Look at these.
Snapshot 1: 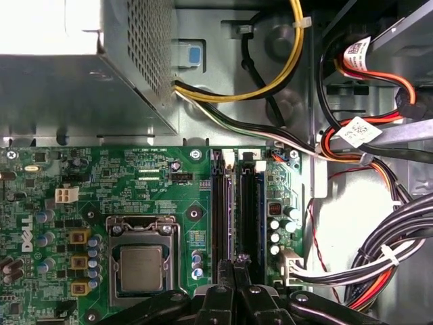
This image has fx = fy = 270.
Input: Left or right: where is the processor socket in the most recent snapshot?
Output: left
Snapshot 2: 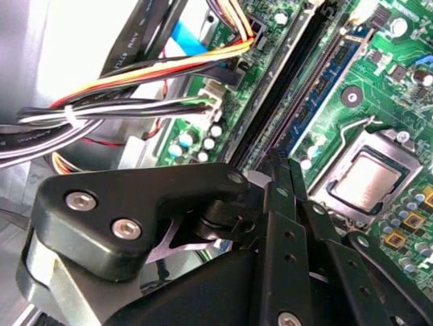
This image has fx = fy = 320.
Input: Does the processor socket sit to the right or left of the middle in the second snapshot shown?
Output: right
